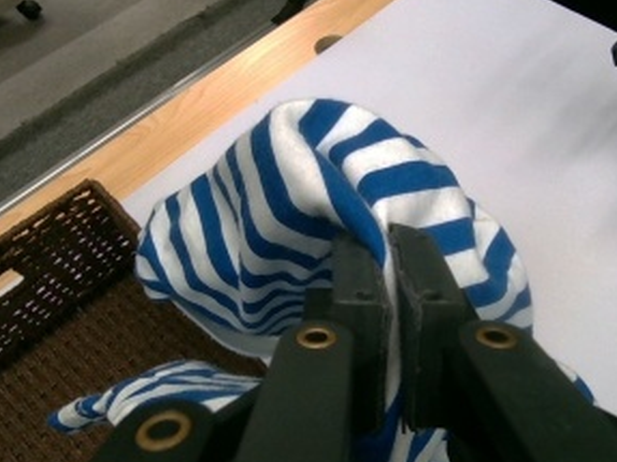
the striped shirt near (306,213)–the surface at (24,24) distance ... 184.9 cm
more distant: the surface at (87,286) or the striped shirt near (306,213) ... the surface at (87,286)
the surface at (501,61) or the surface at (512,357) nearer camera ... the surface at (512,357)
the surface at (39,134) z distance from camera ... 133.0 cm
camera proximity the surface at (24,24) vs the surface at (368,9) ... the surface at (368,9)
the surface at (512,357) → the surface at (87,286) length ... 42.7 cm
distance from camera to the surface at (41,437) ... 37.6 cm
